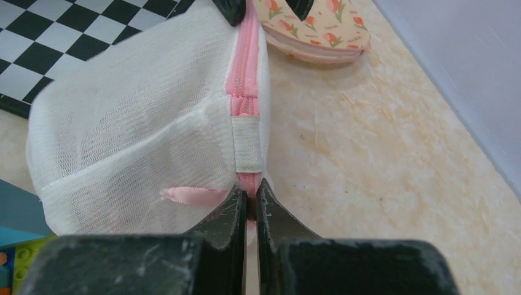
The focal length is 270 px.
Question: The gripper must shift which way to line up with the bag at (x=148, y=125), left or right?
Answer: For the bag at (x=148, y=125), it's left.

Question: Suppose you drive the end effector forward by 1.7 inches. Would you still come up short of the bag at (x=148, y=125)?
Answer: no

Question: Quick check: fingertips to the pink zipper at (x=241, y=82), along the approach axis, how far?
Answer: It's 0.7 inches.

Question: Work out how far left or right the pink zipper at (x=241, y=82) is from the claw.
Answer: Looks like 0.2 inches left.

